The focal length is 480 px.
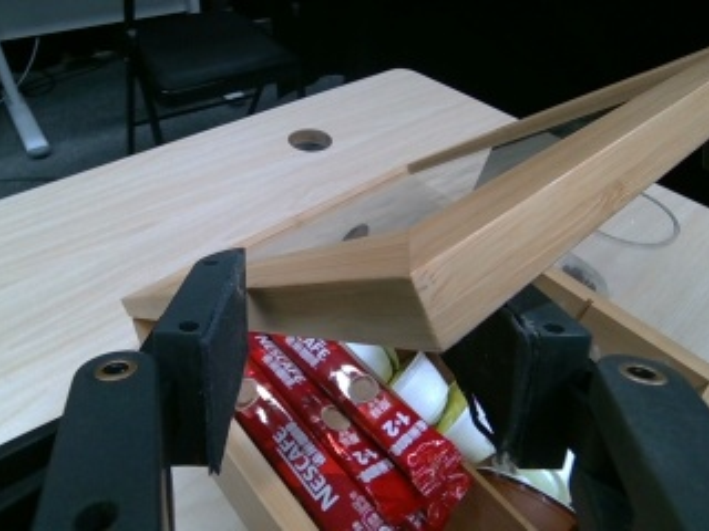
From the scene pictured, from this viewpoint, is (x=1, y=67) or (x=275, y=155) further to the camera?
(x=1, y=67)

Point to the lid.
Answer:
(552, 211)

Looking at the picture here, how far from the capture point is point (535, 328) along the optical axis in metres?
0.07

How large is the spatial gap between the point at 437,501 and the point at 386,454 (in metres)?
0.03

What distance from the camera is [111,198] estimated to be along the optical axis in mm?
433

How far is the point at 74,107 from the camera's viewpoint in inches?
70.19

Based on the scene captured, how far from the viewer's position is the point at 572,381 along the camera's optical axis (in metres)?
0.08

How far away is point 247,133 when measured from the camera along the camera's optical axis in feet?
1.77

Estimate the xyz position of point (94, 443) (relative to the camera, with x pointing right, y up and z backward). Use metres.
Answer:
(-0.030, -0.020, -0.052)

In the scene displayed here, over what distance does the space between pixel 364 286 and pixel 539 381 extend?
0.03m

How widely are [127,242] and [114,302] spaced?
0.07 meters

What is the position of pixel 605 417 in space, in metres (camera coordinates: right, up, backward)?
(0.032, -0.020, -0.065)

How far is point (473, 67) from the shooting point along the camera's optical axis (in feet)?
3.96

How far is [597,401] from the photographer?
68 mm

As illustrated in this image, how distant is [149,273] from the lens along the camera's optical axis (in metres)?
0.37

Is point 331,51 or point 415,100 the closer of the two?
point 415,100

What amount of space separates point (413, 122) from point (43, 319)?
1.490ft
